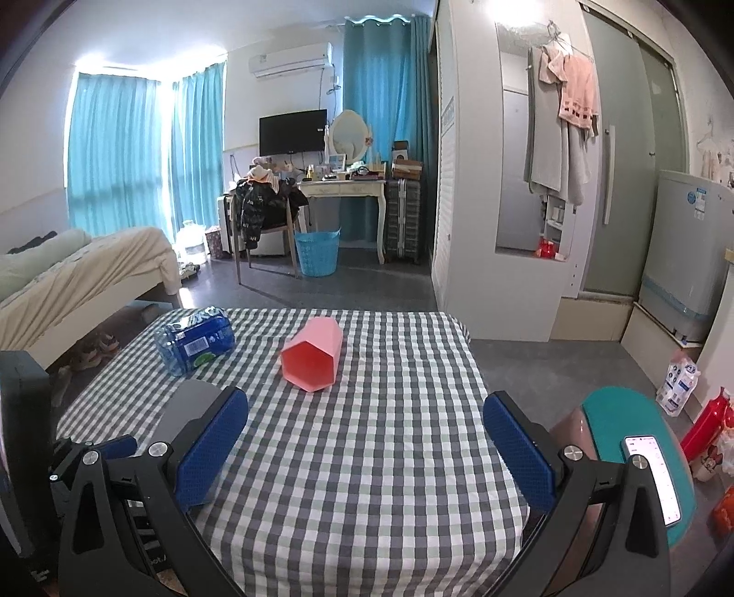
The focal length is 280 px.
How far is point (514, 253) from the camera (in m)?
1.110
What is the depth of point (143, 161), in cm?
226.2
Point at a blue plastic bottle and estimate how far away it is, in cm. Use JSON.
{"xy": [187, 343], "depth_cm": 31.4}
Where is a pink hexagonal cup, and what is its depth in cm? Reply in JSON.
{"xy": [309, 357], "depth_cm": 30.2}
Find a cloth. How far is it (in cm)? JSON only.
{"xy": [373, 483], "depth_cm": 21.2}
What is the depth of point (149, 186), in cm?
247.7
